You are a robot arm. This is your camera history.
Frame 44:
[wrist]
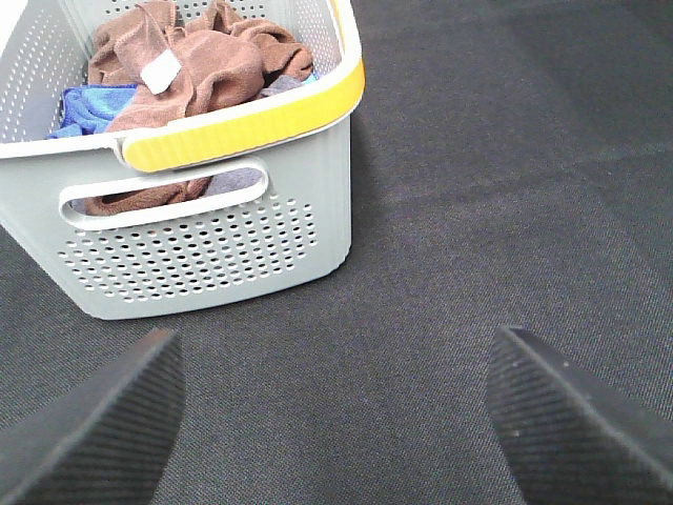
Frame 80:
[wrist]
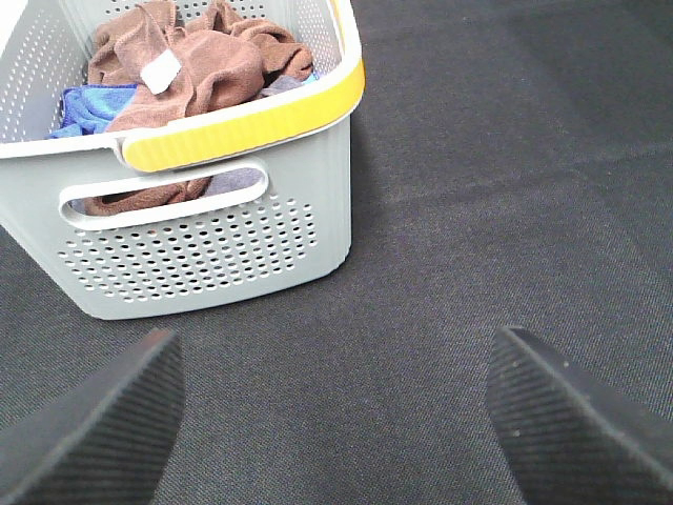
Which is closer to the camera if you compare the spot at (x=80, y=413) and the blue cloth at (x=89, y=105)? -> the spot at (x=80, y=413)
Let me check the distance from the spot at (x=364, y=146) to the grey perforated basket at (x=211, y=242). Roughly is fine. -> 239mm
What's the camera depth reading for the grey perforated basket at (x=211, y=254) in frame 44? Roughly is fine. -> 370mm
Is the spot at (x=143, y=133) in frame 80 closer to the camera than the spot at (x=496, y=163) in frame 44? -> yes
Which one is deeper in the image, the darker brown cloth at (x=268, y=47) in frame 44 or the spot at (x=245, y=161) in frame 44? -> the darker brown cloth at (x=268, y=47) in frame 44
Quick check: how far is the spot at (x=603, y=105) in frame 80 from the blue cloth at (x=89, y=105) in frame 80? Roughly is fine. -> 515mm
